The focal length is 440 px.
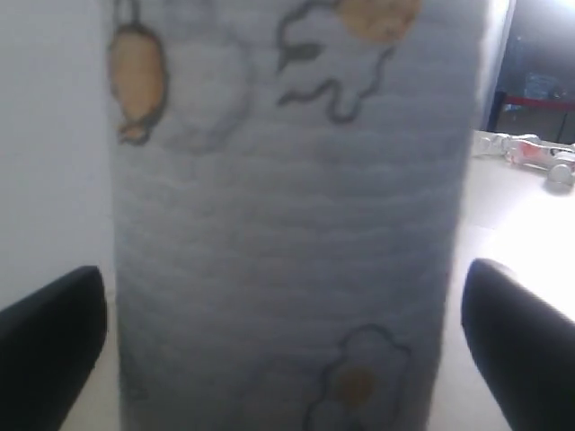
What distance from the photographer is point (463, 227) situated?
0.644m

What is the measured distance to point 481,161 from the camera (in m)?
1.159

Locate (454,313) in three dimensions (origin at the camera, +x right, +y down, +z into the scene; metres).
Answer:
(0.157, 0.110, 0.415)

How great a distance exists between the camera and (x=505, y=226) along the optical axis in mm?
669

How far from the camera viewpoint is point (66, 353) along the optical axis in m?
0.100

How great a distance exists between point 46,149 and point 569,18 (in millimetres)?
2565

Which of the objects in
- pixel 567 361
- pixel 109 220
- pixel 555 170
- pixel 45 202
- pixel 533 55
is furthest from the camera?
pixel 533 55

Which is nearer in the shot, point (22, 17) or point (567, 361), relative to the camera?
point (567, 361)

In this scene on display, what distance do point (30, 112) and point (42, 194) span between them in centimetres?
5.5

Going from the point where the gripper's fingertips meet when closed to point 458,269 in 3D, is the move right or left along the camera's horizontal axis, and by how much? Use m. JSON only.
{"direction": "right", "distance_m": 0.195}

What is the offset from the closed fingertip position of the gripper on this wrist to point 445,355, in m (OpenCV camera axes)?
(0.125, 0.096, 0.236)

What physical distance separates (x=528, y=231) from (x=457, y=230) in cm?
12.2

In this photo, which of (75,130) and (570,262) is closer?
(75,130)

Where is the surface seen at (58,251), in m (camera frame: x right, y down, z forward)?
(-0.162, 0.040, 0.318)

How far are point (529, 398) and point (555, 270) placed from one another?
0.519m

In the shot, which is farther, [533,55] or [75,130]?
[533,55]

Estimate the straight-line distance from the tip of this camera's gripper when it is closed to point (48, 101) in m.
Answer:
0.235

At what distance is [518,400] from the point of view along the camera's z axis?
0.099m

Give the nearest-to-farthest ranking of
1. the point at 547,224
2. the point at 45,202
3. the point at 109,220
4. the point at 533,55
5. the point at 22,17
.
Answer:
the point at 22,17, the point at 45,202, the point at 109,220, the point at 547,224, the point at 533,55

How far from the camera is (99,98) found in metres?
0.306

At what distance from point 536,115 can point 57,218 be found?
8.359 ft

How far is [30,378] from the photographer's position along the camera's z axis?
87 millimetres

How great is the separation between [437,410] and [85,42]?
0.332 metres

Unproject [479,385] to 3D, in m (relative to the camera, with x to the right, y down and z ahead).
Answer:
(0.141, 0.139, 0.326)

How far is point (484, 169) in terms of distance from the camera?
106.3cm

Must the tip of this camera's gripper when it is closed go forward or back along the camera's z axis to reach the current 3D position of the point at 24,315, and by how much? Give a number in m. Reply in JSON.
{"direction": "back", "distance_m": 0.034}

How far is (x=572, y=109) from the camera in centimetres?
223.1
